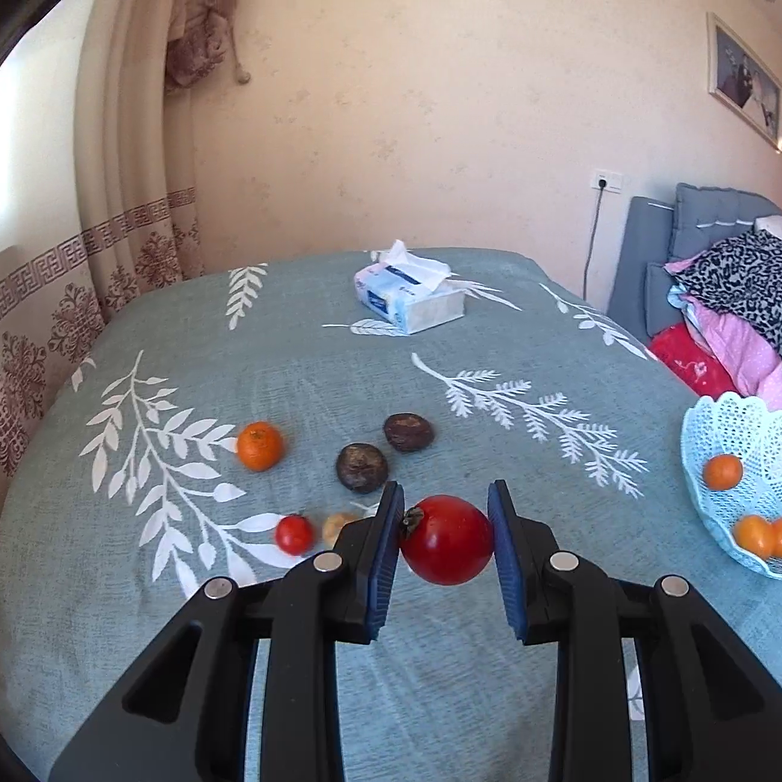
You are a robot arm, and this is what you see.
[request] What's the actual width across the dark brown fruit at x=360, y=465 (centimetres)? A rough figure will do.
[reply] 4 centimetres
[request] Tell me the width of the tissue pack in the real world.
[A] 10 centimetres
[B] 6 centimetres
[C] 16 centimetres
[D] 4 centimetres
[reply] B
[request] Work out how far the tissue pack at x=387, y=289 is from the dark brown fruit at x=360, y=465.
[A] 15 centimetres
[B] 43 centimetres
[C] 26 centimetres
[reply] C
